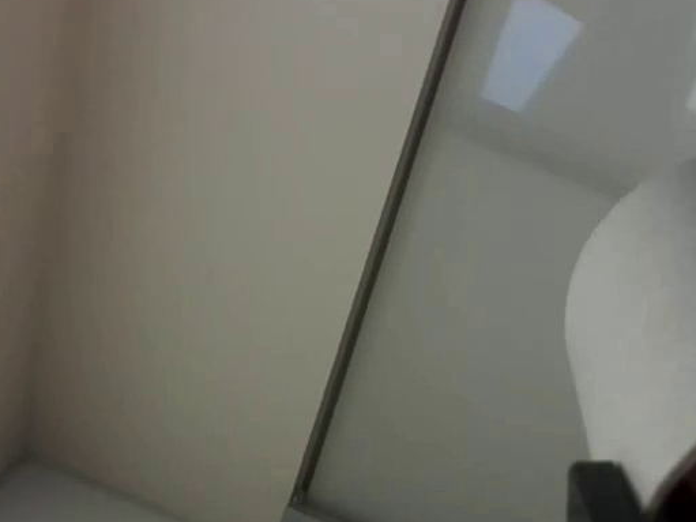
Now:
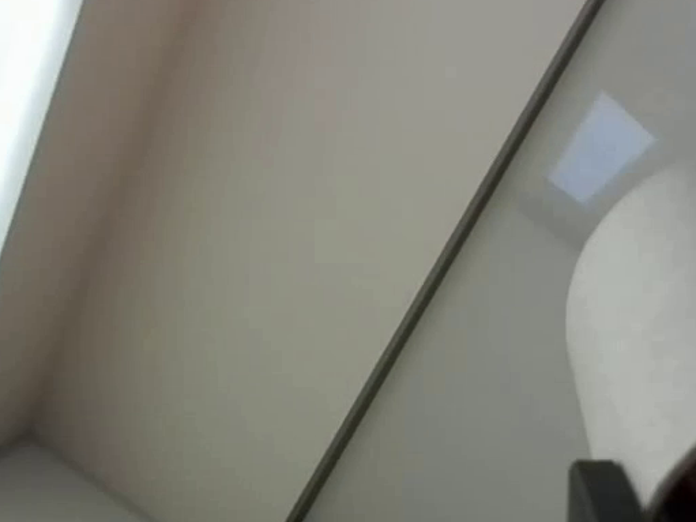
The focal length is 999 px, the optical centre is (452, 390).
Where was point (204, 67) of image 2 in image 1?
[109, 51]
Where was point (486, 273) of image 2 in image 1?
[438, 200]
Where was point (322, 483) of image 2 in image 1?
[322, 441]
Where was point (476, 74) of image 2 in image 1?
[383, 1]
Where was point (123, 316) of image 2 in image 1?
[89, 320]
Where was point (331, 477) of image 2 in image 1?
[330, 433]
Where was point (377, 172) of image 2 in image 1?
[307, 122]
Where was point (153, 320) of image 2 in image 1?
[119, 318]
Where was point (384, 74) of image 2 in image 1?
[292, 20]
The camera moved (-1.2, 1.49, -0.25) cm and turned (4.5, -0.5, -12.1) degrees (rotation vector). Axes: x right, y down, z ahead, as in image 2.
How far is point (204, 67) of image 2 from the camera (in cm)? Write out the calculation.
In image 1: (109, 51)
Lens distortion: small
Corrected for the turn = (109, 51) rotated by (-4.5, 0.5, 12.1) degrees = (196, 76)
Disparity in y = 76 − 67 = 9 px, too small to triangulate
Depth ≈ 147.7 cm
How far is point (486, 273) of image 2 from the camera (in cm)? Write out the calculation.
In image 1: (438, 200)
Lens distortion: small
Corrected for the turn = (438, 200) rotated by (-4.5, 0.5, 12.1) degrees = (478, 282)
Disparity in y = 282 − 273 = 9 px, too small to triangulate
Depth ≈ 145.5 cm
